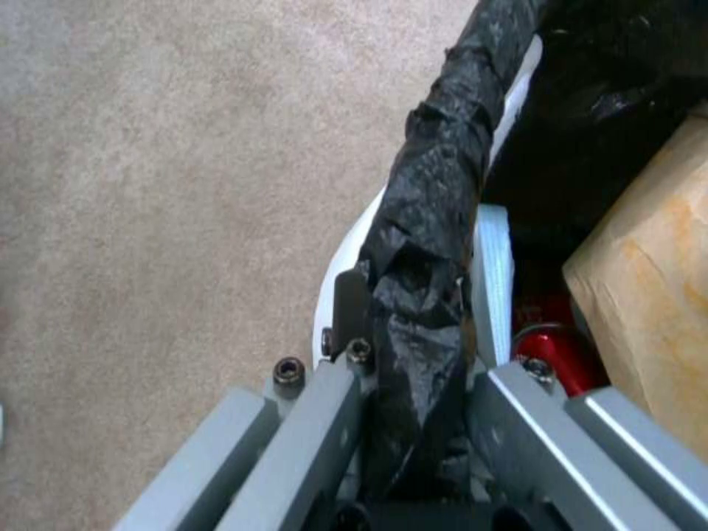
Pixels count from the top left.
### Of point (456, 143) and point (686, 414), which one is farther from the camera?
point (686, 414)

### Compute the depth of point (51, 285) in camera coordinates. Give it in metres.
0.360 metres

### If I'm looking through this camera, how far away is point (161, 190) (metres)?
0.423 metres

